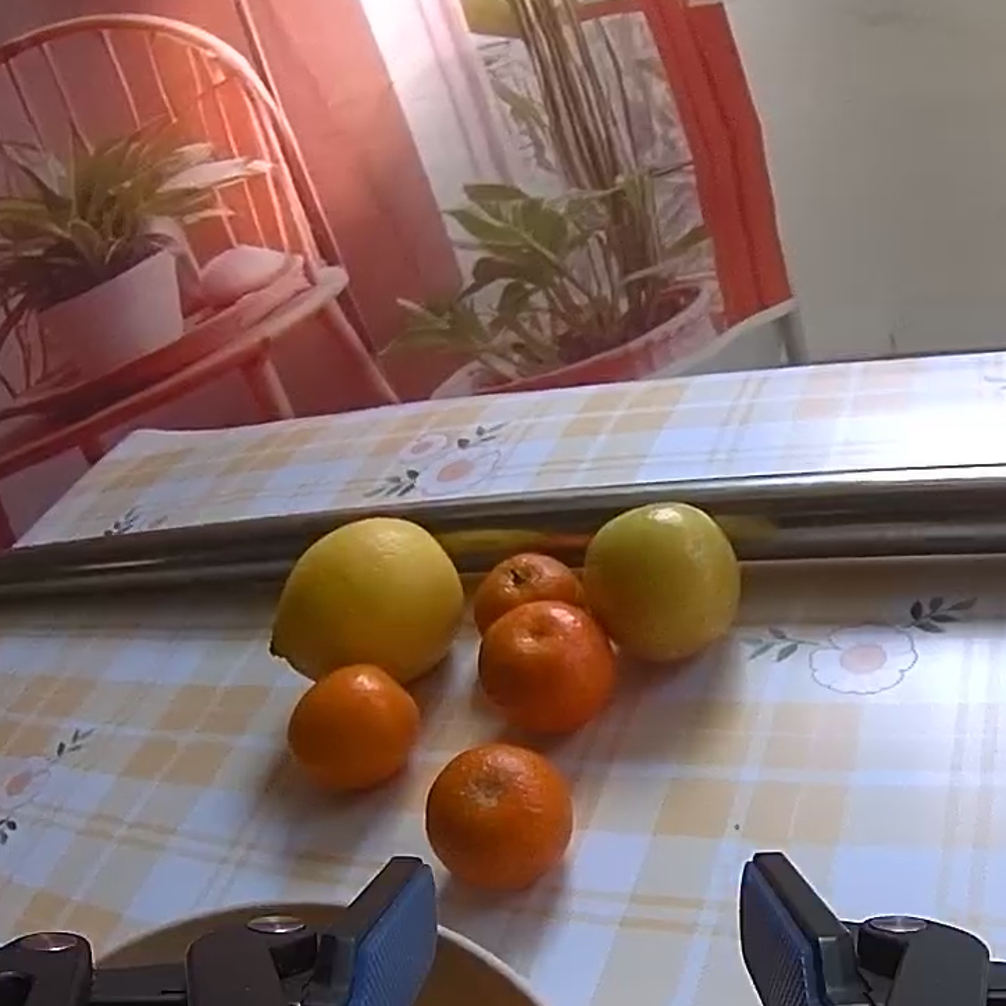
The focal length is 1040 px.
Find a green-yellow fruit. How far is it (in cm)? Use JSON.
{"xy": [375, 594], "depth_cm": 31.4}
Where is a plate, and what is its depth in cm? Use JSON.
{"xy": [468, 1001], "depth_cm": 21.8}
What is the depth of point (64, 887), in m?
0.318
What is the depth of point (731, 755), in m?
0.281
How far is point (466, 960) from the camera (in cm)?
21.9
